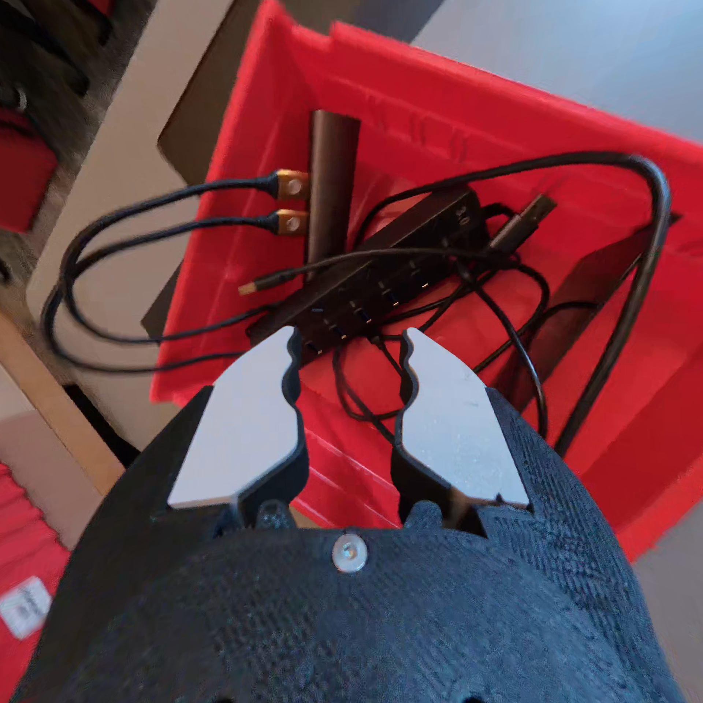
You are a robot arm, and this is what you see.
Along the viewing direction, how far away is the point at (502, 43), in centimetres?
Roughly 18.6 cm
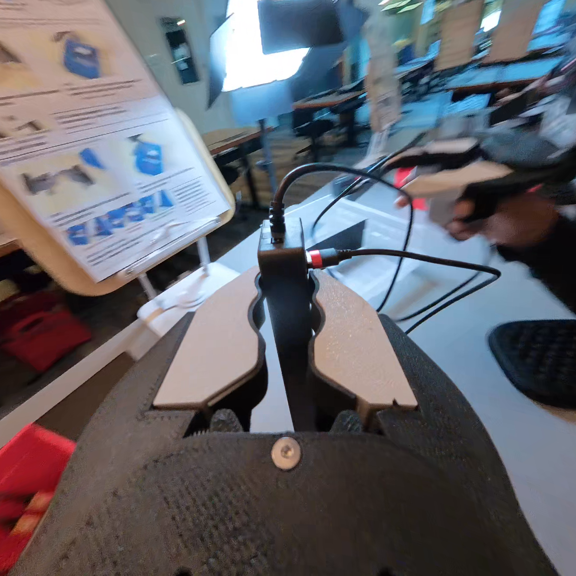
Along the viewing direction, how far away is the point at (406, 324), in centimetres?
Roughly 43.0 cm
